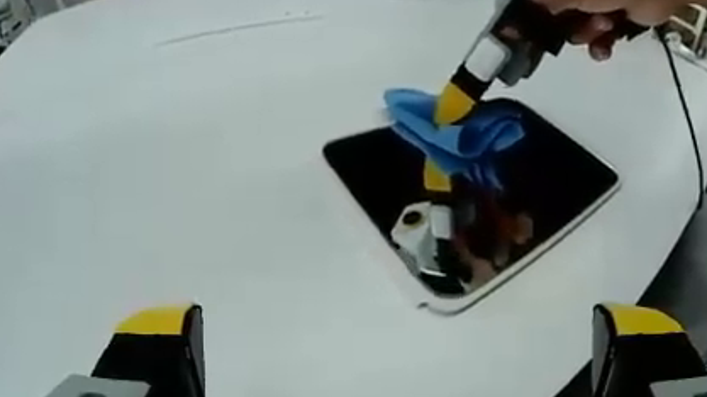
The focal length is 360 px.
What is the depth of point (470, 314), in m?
0.193
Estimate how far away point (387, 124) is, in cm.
33.2
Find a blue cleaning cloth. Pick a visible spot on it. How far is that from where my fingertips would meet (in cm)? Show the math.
Where the fingertips would meet: at (385, 306), depth ≈ 12.4 cm
Blue cleaning cloth: at (465, 150), depth ≈ 28.3 cm
Forward = object depth - fingertip depth = 28.3 - 12.4 = 15.9 cm
Right of the fingertips ≈ 6.0 cm
Down from the fingertips ≈ -6.4 cm
Straight-line distance = √(forward² + right² + down²) = √(15.9² + 6.0² + (-6.4)²) = 18.2 cm
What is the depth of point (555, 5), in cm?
19.8
